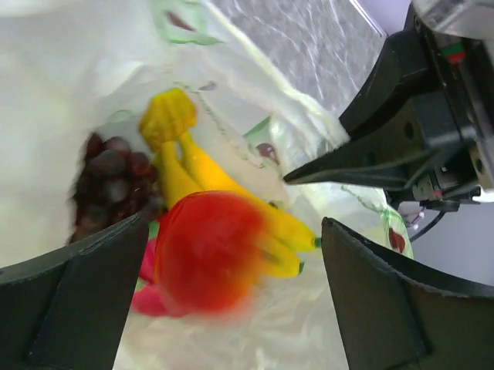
To line the gripper up with the pink-red dragon fruit at (150, 297), it needs to move 0.078 meters left.
Looking down the gripper's axis, the fingertips are behind the pink-red dragon fruit at (150, 297) by 0.011 meters.
